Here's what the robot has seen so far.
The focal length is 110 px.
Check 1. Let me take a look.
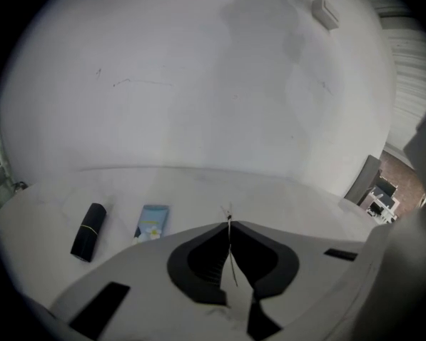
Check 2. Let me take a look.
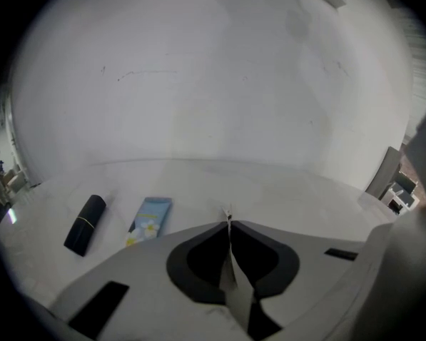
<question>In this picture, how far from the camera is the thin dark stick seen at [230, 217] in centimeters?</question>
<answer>around 11.8 centimeters</answer>
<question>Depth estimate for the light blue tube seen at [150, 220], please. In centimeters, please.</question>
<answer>around 9.6 centimeters</answer>
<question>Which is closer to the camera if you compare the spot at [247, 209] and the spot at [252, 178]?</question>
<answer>the spot at [247, 209]</answer>
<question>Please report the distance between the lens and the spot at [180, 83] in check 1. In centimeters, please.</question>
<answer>around 16.3 centimeters</answer>
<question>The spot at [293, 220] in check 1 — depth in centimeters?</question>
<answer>around 15.6 centimeters</answer>
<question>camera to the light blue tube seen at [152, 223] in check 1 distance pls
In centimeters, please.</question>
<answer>around 11.4 centimeters</answer>
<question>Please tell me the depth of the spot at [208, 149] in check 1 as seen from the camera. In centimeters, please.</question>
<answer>around 23.0 centimeters</answer>
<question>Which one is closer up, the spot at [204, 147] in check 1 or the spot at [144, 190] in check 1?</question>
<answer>the spot at [144, 190] in check 1</answer>
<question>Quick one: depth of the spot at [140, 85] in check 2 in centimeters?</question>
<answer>around 14.9 centimeters</answer>
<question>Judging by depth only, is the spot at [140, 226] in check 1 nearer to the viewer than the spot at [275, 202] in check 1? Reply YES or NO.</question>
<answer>YES</answer>
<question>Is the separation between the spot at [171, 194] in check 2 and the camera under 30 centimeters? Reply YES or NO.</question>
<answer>YES</answer>
